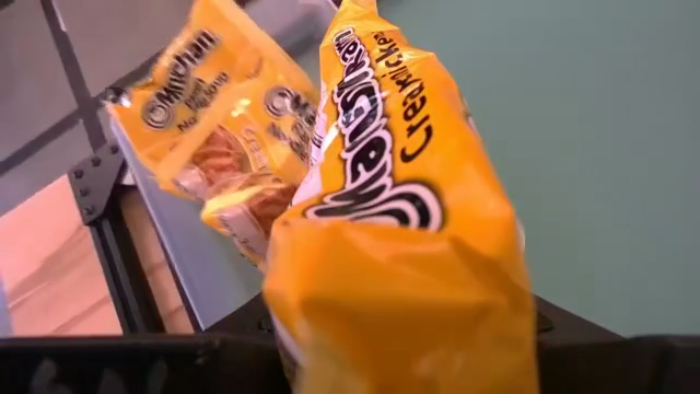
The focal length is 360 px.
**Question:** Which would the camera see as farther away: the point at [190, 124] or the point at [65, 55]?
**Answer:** the point at [65, 55]

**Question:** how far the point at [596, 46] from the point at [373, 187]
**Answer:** approximately 30.8 cm

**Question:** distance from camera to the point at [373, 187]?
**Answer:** approximately 6.9 cm

